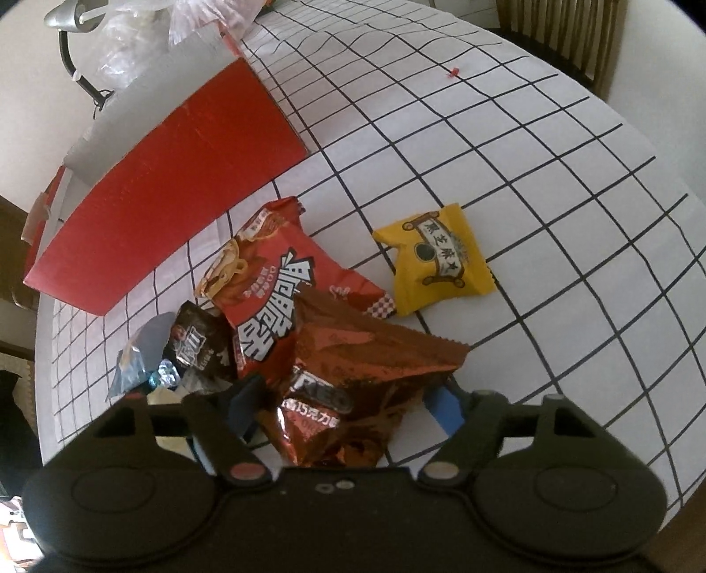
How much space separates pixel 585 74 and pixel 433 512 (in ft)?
3.31

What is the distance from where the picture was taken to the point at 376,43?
27.9 centimetres

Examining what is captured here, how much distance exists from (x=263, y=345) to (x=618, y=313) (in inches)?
7.81

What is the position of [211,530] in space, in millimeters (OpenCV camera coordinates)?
(-21, 36, 39)

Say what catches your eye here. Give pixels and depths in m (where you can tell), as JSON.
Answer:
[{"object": "crumpled brown foil packet", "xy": [353, 366], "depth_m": 0.114}, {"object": "red chip bag", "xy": [274, 273], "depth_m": 0.182}, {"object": "desk lamp", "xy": [71, 17]}, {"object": "yellow packet", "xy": [436, 260], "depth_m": 0.158}, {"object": "red box", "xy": [167, 185], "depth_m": 0.203}]

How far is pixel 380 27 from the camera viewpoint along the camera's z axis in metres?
0.29

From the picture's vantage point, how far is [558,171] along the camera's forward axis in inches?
6.76

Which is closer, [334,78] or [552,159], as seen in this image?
[552,159]

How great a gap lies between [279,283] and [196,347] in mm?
64

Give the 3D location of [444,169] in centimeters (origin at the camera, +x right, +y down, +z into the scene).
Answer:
(6.4, -8.7, 20.0)

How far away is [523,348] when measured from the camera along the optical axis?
0.495 ft

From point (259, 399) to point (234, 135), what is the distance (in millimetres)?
175

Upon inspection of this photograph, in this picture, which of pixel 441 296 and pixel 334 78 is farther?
pixel 334 78

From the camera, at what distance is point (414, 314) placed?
0.18 m

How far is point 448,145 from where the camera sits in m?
0.21

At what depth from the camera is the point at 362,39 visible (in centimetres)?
28.9

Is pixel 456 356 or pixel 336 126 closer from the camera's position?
pixel 456 356

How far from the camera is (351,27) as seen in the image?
313 millimetres
